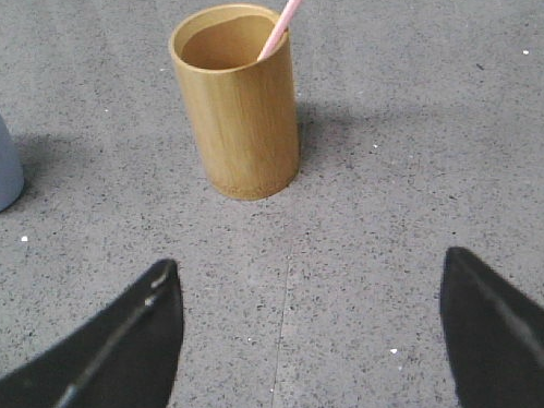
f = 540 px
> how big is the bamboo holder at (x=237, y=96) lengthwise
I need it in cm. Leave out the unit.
14.8
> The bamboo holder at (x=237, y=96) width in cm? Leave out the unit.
7.4
